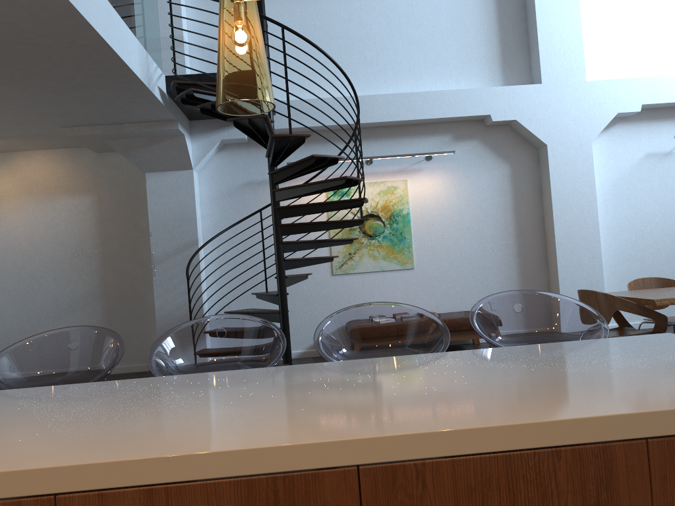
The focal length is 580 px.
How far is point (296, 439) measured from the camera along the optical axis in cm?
113

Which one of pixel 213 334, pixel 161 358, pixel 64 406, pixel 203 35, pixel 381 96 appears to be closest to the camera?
pixel 64 406

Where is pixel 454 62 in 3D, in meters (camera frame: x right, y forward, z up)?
(1.59, 7.93, 2.58)

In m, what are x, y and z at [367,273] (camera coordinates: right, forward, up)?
(0.40, 7.81, -0.27)

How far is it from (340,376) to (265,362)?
70 centimetres

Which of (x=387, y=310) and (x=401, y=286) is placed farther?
(x=401, y=286)

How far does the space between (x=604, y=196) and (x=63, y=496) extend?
815cm

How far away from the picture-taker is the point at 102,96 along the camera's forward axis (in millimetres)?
5652

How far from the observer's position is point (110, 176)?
7678 millimetres

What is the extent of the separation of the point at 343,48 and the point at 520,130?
2.62m

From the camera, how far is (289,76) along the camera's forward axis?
782cm

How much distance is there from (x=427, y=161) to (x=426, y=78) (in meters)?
1.12

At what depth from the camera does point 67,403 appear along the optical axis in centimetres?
164

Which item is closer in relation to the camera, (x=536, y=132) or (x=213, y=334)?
(x=213, y=334)

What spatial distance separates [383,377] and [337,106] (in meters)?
6.29

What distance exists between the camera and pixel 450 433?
3.64 feet

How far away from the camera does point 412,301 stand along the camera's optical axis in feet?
25.7

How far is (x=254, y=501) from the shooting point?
1.09m

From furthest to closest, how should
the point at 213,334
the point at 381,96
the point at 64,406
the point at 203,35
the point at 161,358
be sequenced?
the point at 381,96, the point at 203,35, the point at 213,334, the point at 161,358, the point at 64,406

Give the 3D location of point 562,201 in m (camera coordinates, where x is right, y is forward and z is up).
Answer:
(2.94, 7.64, 0.68)

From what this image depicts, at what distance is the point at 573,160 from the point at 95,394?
724cm

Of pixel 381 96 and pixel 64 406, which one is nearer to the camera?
pixel 64 406

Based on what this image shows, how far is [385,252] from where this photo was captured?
25.6 feet
